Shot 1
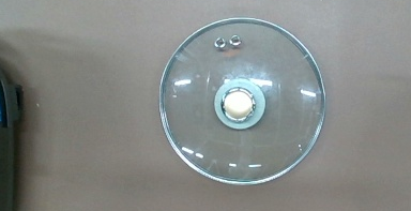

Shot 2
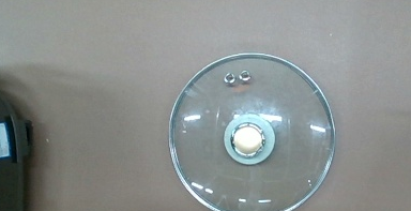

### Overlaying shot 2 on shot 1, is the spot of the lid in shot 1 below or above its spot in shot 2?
above

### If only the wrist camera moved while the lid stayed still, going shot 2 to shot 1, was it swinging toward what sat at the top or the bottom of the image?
the bottom

